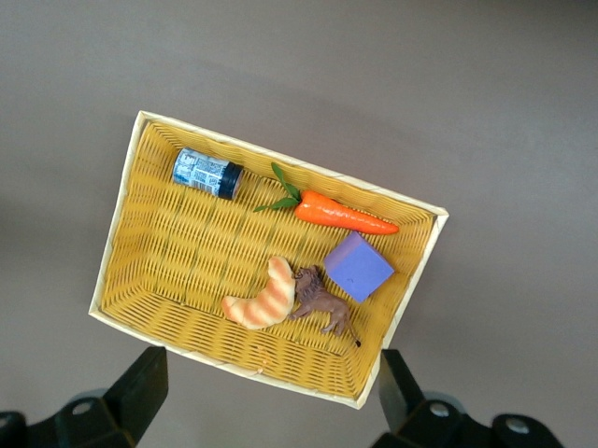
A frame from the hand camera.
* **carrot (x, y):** (341, 212)
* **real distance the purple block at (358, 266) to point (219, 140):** 22.6 centimetres
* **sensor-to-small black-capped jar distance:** 44.6 centimetres
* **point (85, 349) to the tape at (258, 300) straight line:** no tape in view
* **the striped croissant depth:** 50.3 centimetres
